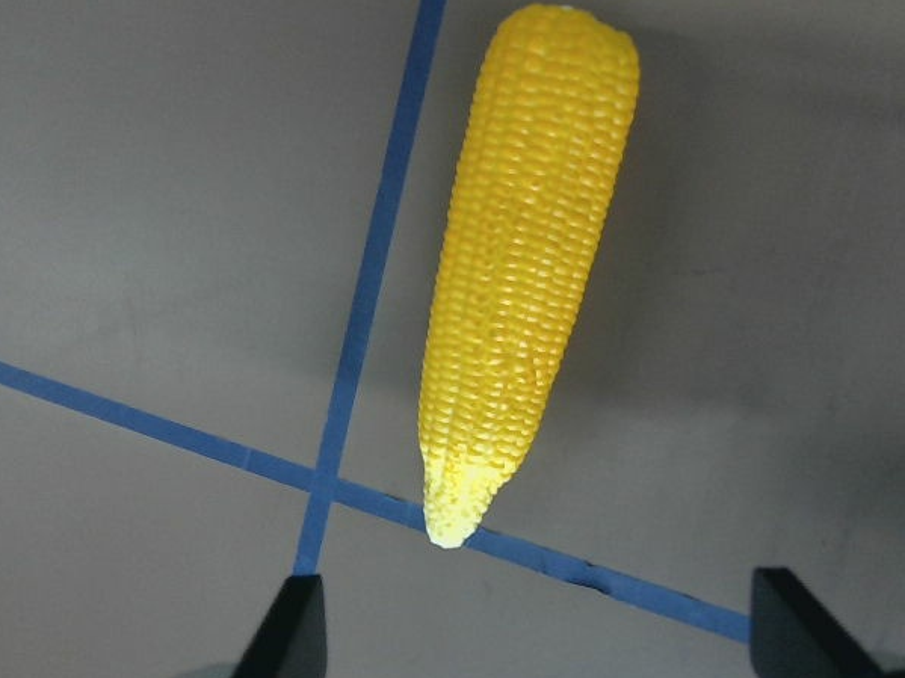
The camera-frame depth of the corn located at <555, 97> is 20.9 cm.
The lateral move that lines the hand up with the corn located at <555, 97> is 1.1 cm to the right.
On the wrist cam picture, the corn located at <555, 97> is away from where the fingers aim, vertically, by 12.4 cm up.
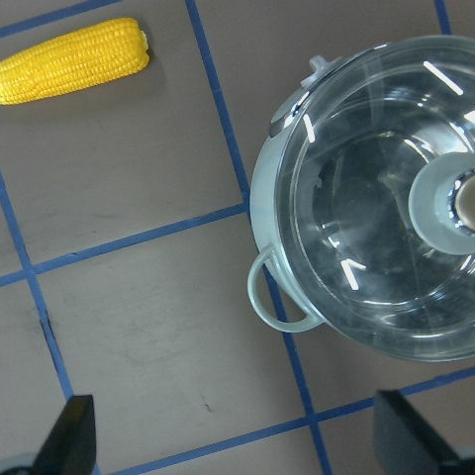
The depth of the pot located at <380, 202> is 42.6 cm.
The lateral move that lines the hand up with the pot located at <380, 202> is 16.0 cm to the right.
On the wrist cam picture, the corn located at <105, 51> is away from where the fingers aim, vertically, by 20.1 cm up.
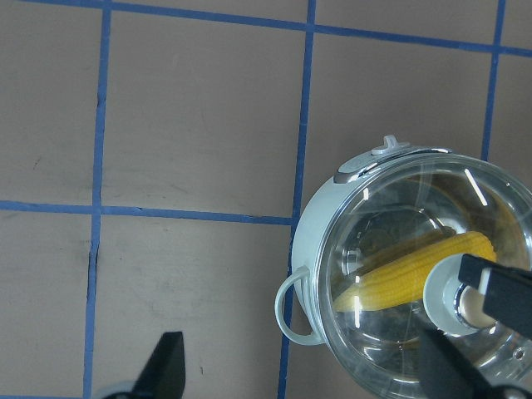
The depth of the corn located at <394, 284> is 40.2 cm.
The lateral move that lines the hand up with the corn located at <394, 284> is 11.9 cm to the right.
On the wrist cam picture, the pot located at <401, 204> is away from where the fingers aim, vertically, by 2.4 cm up.
